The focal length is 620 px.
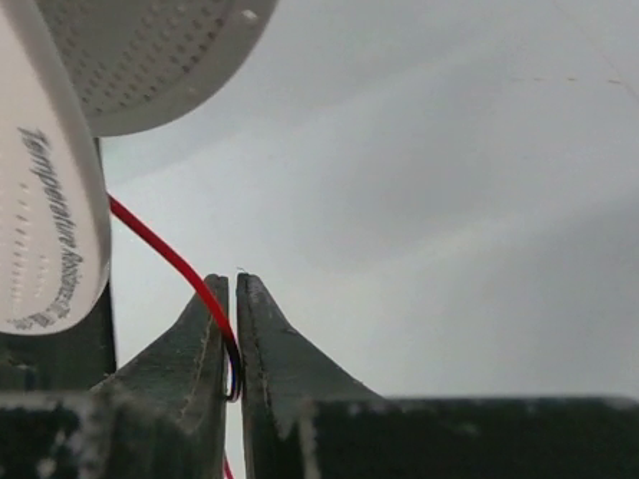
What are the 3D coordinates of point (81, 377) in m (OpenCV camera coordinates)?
(-0.145, 0.084, 0.362)

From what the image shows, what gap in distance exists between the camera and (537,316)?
0.290m

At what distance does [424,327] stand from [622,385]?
8.3cm

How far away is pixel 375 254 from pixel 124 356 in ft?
0.531

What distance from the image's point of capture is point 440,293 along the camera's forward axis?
31.0cm

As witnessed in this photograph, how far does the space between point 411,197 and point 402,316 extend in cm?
6.5

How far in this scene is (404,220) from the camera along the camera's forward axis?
33.1 centimetres

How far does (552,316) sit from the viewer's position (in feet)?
0.945

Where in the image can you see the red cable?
(161, 248)

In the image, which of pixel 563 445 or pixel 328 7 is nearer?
pixel 563 445

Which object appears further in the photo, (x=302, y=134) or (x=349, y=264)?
(x=302, y=134)

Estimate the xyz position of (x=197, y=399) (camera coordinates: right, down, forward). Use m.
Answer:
(-0.015, 0.019, 0.075)

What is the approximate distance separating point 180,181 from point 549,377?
0.796 feet

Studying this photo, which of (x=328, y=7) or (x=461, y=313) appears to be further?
(x=328, y=7)

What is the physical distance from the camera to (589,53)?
12.98 inches

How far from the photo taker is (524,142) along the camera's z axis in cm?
32.4

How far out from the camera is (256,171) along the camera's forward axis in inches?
14.89

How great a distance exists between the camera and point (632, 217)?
29.2 centimetres
